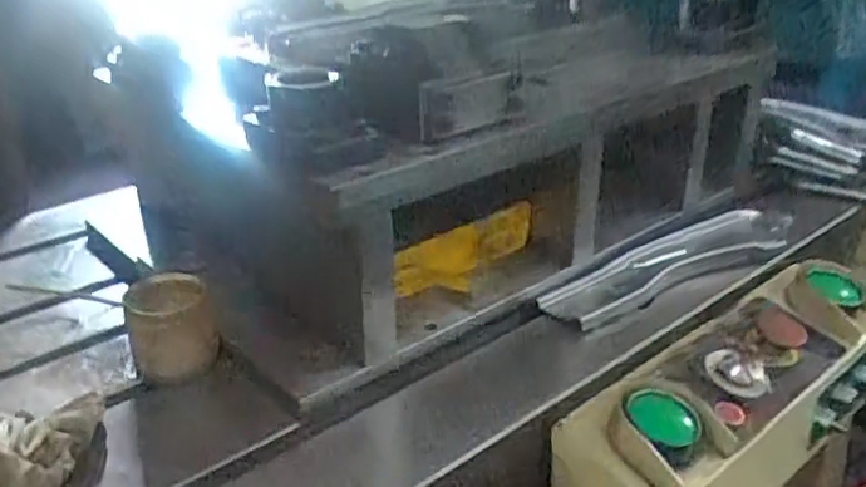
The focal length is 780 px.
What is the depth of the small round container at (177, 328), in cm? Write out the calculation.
Endpoints: (171, 272), (171, 383)
Actual size ≈ 11.5 cm
Size in pixels = 383 - 272 = 111 px
Depth = focal length × actual size / size in pixels = 780 × 11.5 / 111 = 80.8 cm
